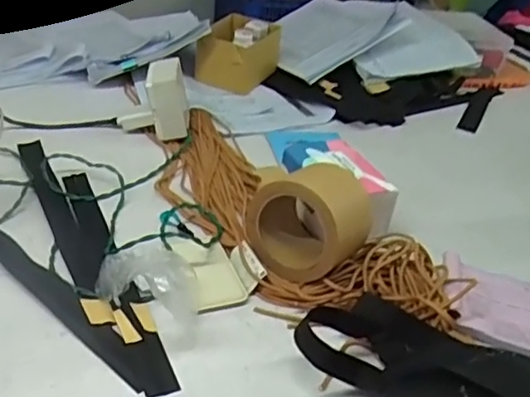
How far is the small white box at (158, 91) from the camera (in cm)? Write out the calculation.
Edges: (163, 59), (163, 141)
True size: about 11.5 cm
Size in the image = 141 - 59 = 82 px
Focal length: about 590 px
Depth = focal length * true size / size in the image = 590 * 11.5 / 82 = 82.7 cm
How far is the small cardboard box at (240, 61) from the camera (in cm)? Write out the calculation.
Edges: (195, 52), (279, 52)
True size: about 14.6 cm
Size in the image = 279 - 195 = 84 px
Depth = focal length * true size / size in the image = 590 * 14.6 / 84 = 102.5 cm
